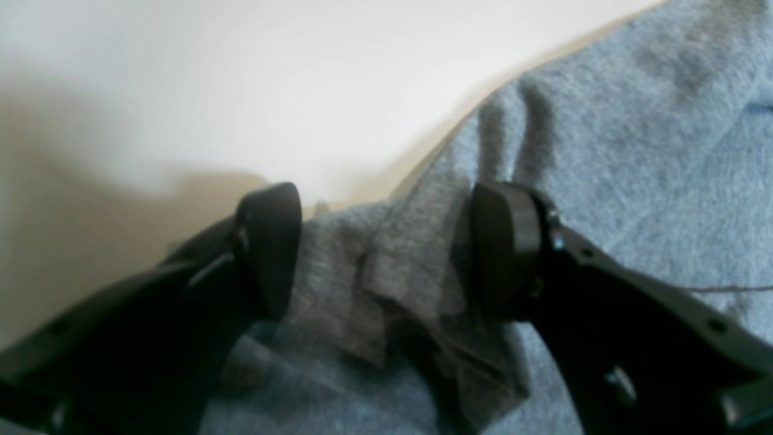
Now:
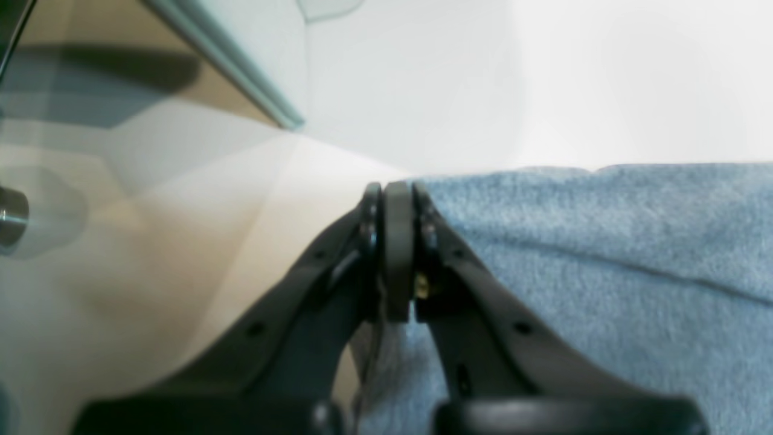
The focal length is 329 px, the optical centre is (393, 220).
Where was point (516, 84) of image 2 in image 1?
out of view
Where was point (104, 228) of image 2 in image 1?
out of view
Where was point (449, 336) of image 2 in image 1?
on the gripper
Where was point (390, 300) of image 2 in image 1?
on the gripper
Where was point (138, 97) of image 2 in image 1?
out of view
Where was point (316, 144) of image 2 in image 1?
out of view
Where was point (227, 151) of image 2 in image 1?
out of view
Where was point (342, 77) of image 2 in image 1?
out of view
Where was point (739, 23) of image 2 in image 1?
out of view
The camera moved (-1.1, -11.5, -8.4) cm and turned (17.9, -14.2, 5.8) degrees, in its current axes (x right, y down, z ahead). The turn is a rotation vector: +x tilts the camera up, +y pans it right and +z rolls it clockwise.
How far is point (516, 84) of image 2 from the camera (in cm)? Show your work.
In image 1: out of view, so can't triangulate
Depth by eye ≈ 24.5 cm
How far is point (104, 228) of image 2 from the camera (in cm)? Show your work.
In image 1: out of view, so can't triangulate
Depth by eye ≈ 28.2 cm
